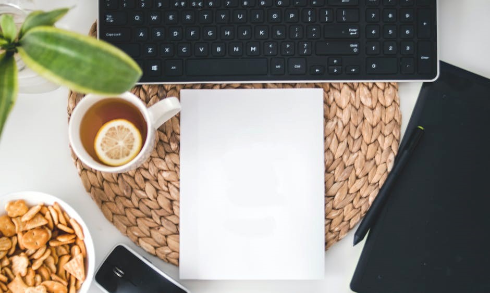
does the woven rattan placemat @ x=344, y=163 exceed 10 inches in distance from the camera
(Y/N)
Y
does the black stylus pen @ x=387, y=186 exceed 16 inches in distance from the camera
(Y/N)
Y
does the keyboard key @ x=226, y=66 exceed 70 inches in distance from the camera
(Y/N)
N
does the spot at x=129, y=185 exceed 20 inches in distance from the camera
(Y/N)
Y
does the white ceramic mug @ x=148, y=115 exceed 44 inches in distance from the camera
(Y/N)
N
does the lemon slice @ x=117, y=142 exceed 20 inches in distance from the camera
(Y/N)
Y
